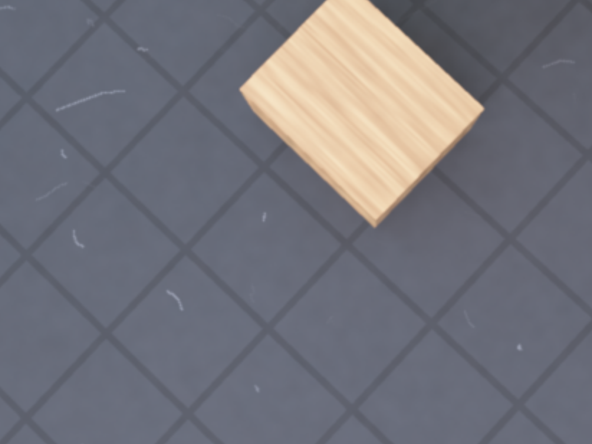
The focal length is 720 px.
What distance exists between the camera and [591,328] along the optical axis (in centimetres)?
24.7

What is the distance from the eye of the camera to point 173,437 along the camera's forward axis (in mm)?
258

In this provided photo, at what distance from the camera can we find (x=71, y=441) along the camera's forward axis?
26.2 centimetres

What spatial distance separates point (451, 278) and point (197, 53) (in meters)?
0.123

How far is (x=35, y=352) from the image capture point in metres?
0.266

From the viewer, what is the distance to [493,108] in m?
0.257

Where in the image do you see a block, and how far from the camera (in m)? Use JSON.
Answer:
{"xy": [361, 104], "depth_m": 0.231}

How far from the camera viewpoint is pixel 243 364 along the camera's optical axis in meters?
0.258

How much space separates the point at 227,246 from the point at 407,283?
6.6 centimetres

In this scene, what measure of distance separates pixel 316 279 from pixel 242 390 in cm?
4.7

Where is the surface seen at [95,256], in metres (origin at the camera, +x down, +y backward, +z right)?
(0.012, -0.266, -0.072)

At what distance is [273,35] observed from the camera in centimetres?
26.7

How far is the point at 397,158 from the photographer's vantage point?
228 millimetres

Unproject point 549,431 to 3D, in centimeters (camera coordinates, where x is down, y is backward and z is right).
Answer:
(7.3, -24.6, 8.8)
